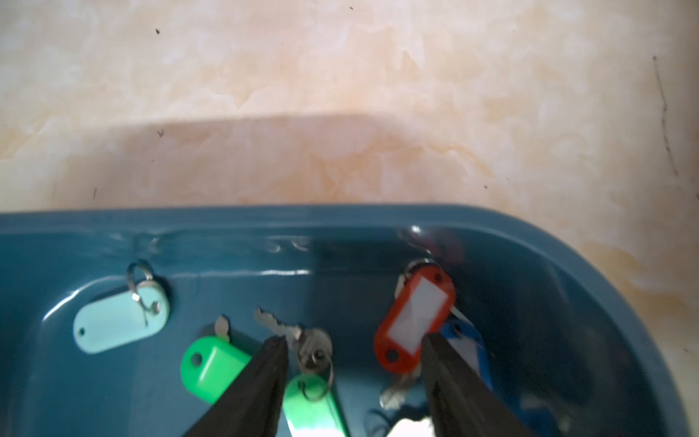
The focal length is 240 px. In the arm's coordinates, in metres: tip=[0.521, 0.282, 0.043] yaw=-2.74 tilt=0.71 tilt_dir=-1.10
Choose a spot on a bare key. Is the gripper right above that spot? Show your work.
Bare key: pixel (299, 332)
Spot straight below the gripper: (356, 341)
Gap right in the picture ≈ -0.028 m
Gap up in the picture ≈ 0.004 m
Picture right, in the arm's axes = (cos(yaw), sin(yaw)) = (cos(-2.74), sin(-2.74)) = (-0.920, -0.391)
Picture up, in the arm's axes = (-sin(yaw), cos(yaw)) = (0.391, -0.920)
Move = gap right × picture right + gap up × picture up = -0.028 × (-0.920, -0.391) + 0.004 × (0.391, -0.920) = (0.027, 0.007) m
New position = tip + move = (0.521, 0.282) + (0.027, 0.007) = (0.548, 0.289) m
Length of the move = √(0.027² + 0.007²) = 0.028 m
Lined up (within 0.02 m)? 0.028 ≥ 0.02, so no
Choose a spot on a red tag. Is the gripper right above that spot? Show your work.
Red tag: pixel (414, 321)
Spot straight below the gripper: (356, 341)
Gap right in the picture ≈ 0.027 m
Gap up in the picture ≈ 0.009 m
Picture right, in the arm's axes = (cos(yaw), sin(yaw)) = (cos(-2.74), sin(-2.74)) = (-0.920, -0.391)
Picture up, in the arm's axes = (-sin(yaw), cos(yaw)) = (0.391, -0.920)
Move = gap right × picture right + gap up × picture up = 0.027 × (-0.920, -0.391) + 0.009 × (0.391, -0.920) = (-0.021, -0.019) m
New position = tip + move = (0.521, 0.282) + (-0.021, -0.019) = (0.500, 0.263) m
Length of the move = √((-0.021)² + (-0.019)²) = 0.028 m
Lined up (within 0.02 m)? 0.028 ≥ 0.02, so no
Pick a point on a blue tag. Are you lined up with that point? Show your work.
Blue tag: pixel (465, 341)
Spot straight below the gripper: (356, 341)
Gap right in the picture ≈ 0.049 m
Gap up in the picture ≈ 0.002 m
Picture right, in the arm's axes = (cos(yaw), sin(yaw)) = (cos(-2.74), sin(-2.74)) = (-0.920, -0.391)
Picture up, in the arm's axes = (-sin(yaw), cos(yaw)) = (0.391, -0.920)
Move = gap right × picture right + gap up × picture up = 0.049 × (-0.920, -0.391) + 0.002 × (0.391, -0.920) = (-0.044, -0.021) m
New position = tip + move = (0.521, 0.282) + (-0.044, -0.021) = (0.477, 0.261) m
Length of the move = √((-0.044)² + (-0.021)²) = 0.049 m
Lined up (within 0.02 m)? 0.049 ≥ 0.02, so no
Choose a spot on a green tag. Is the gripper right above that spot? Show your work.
Green tag: pixel (307, 405)
Spot straight below the gripper: (356, 341)
Gap right in the picture ≈ -0.021 m
Gap up in the picture ≈ -0.024 m
Picture right, in the arm's axes = (cos(yaw), sin(yaw)) = (cos(-2.74), sin(-2.74)) = (-0.920, -0.391)
Picture up, in the arm's axes = (-sin(yaw), cos(yaw)) = (0.391, -0.920)
Move = gap right × picture right + gap up × picture up = -0.021 × (-0.920, -0.391) + (-0.024) × (0.391, -0.920) = (0.010, 0.030) m
New position = tip + move = (0.521, 0.282) + (0.010, 0.030) = (0.531, 0.312) m
Length of the move = √(0.010² + 0.030²) = 0.032 m
Lined up (within 0.02 m)? 0.032 ≥ 0.02, so no
